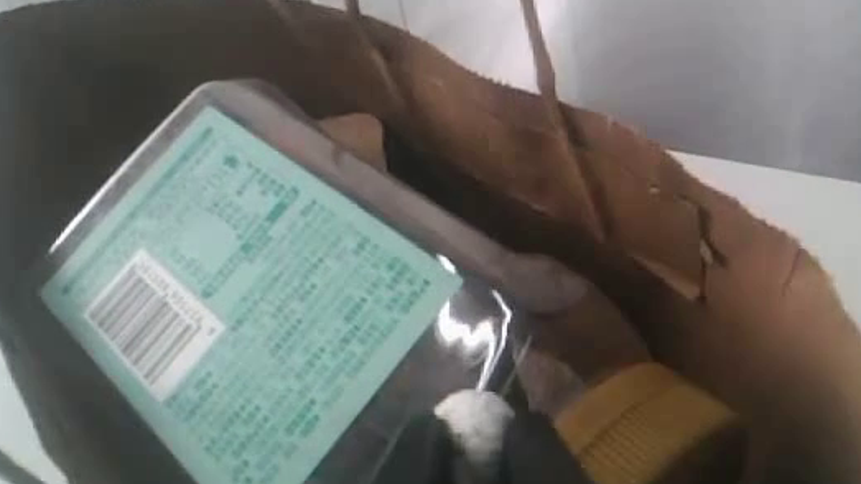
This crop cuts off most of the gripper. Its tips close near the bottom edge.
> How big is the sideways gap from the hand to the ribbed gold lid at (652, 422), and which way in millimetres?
right 38 mm
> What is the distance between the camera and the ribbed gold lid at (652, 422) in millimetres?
159 mm
